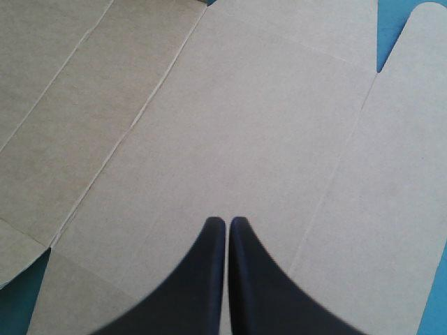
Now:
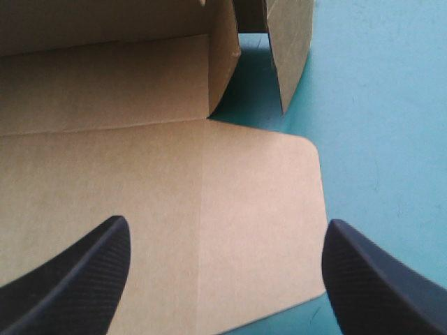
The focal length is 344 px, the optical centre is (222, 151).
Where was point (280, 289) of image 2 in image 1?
out of view
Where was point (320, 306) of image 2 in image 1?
out of view
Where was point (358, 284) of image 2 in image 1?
on the gripper
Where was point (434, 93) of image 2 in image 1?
out of view
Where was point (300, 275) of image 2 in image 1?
out of view
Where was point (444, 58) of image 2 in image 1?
out of view
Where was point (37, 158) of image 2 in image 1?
[81, 155]
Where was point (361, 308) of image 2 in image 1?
on the gripper
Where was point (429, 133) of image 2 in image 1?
out of view
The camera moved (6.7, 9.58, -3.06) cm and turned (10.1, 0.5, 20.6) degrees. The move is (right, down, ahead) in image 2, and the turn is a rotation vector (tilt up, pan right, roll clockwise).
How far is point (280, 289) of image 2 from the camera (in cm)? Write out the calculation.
Match in image 1: out of view, so can't triangulate
Estimated depth: about 24.7 cm
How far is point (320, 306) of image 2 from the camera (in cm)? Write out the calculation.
Match in image 1: out of view, so can't triangulate
Estimated depth: about 23.8 cm
